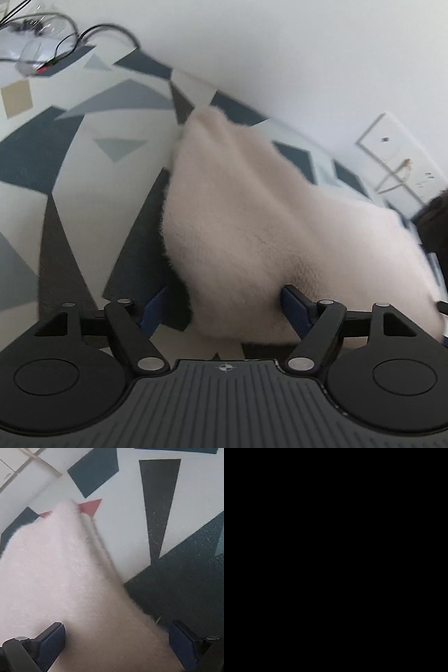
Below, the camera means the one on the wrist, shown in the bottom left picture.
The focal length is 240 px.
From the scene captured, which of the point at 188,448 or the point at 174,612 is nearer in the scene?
the point at 174,612

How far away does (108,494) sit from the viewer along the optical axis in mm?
295

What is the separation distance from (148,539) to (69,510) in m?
0.114

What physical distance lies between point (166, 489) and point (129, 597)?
0.121 metres

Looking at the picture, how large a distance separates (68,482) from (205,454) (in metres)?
0.218

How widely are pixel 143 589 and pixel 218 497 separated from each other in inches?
4.29

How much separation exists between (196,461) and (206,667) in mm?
231

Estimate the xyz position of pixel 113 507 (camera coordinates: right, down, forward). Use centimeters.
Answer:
(0.1, -6.0, 27.8)

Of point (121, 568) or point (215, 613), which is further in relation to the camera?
point (121, 568)

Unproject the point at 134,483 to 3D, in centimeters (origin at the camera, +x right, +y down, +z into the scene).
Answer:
(2.7, -9.0, 27.8)

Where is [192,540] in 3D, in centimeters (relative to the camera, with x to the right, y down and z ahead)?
(6.8, -1.7, 20.0)

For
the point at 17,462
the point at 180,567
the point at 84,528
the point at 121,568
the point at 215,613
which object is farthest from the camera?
the point at 17,462

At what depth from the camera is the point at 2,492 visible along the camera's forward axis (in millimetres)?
391

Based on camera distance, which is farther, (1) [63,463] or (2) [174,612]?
(1) [63,463]

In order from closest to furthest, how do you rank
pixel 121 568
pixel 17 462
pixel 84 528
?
pixel 121 568, pixel 84 528, pixel 17 462

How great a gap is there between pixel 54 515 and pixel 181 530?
0.156 meters

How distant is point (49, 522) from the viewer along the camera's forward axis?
0.286 m

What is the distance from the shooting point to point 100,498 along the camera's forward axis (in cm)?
30.1

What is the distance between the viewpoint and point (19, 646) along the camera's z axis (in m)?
0.088

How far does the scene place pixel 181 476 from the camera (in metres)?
0.243

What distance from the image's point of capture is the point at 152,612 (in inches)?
7.44

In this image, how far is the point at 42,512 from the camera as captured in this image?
370 mm

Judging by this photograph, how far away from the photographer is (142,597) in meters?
0.201
